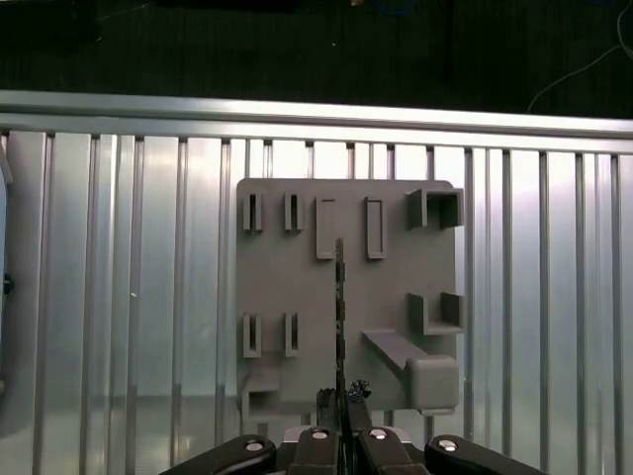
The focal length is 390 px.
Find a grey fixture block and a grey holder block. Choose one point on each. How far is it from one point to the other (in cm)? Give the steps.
Grey fixture block: pixel (401, 297), depth ~ 36.9 cm
Grey holder block: pixel (442, 319), depth ~ 36.7 cm
Gap across the image ~ 4.4 cm
Depth gap = 36.9 - 36.7 = 0.2 cm
Total distance = sqrt(gap across the image**2 + depth gap**2) = sqrt(4.4**2 + 0.2**2) = 4.4 cm
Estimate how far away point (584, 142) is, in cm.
39.9
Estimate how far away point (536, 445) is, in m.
0.384
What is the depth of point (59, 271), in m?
0.350
